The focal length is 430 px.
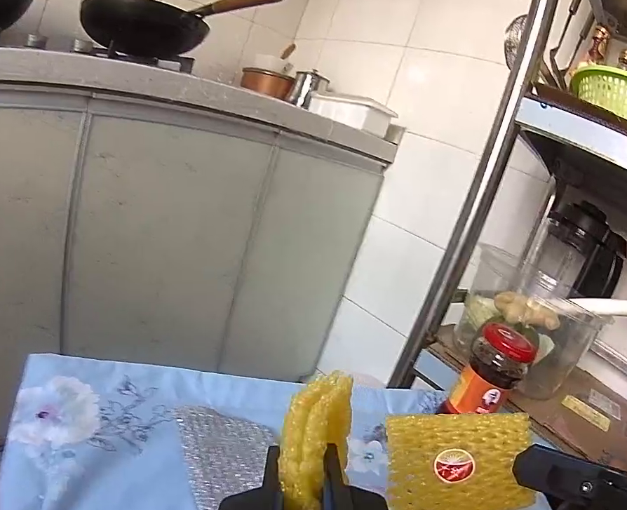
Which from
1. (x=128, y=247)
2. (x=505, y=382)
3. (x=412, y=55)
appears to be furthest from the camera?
(x=412, y=55)

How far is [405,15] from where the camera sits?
1115mm

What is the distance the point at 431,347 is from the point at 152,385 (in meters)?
0.398

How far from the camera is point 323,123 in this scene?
0.926 m

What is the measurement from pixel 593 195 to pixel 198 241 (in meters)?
0.818

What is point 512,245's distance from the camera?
2.957 feet

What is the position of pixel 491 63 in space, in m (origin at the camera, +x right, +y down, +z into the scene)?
(0.432, -0.498, 0.944)

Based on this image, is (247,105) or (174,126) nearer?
(174,126)

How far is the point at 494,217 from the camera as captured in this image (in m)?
0.937

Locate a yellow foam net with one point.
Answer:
(307,435)

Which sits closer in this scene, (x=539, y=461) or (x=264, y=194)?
(x=539, y=461)

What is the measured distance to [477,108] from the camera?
97.4 cm

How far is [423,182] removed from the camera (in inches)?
42.37

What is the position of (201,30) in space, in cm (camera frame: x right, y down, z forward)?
(-23.5, -50.9, 84.7)

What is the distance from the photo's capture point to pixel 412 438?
0.198 meters

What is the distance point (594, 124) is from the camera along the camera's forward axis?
0.447m

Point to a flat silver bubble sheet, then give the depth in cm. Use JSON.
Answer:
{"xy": [214, 457], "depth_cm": 29.8}

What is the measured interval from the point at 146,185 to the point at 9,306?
320 mm

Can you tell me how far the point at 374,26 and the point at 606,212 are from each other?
0.844 metres
